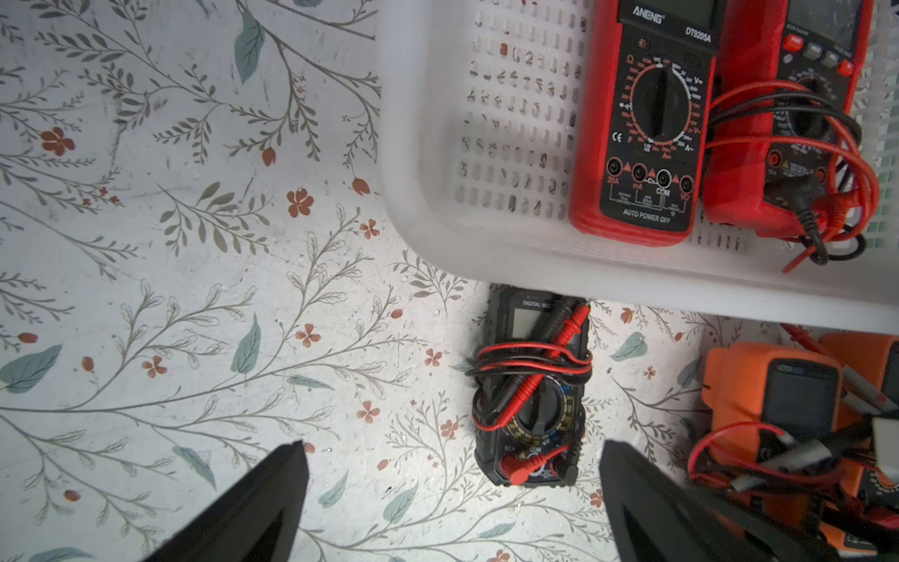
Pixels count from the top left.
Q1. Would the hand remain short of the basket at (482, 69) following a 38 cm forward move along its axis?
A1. nope

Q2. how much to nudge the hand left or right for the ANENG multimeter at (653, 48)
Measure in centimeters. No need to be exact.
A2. right by 13 cm

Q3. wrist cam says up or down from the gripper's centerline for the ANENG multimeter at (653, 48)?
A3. up

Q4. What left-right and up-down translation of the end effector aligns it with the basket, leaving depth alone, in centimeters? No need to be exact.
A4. right by 2 cm / up by 11 cm

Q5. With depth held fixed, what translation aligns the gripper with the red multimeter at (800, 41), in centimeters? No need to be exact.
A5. right by 22 cm / up by 12 cm

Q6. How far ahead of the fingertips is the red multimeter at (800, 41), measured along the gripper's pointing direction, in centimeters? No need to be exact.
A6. 18 cm

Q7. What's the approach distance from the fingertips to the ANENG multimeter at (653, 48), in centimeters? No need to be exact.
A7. 18 cm

